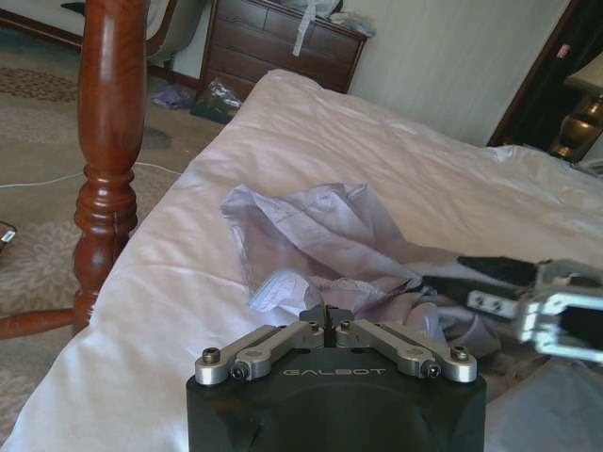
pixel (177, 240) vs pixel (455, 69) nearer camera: pixel (177, 240)
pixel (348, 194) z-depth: 0.47m
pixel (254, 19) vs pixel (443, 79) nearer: pixel (254, 19)
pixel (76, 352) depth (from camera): 0.24m
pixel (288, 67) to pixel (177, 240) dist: 2.83m
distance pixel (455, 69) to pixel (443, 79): 0.13m
